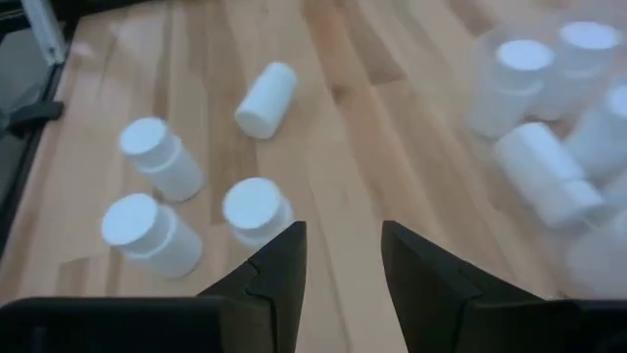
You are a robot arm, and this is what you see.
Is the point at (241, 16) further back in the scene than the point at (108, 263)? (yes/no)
Yes
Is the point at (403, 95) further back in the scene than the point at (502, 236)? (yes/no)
Yes
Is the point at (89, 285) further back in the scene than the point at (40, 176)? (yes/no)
No
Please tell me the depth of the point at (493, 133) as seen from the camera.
Approximately 0.278 meters
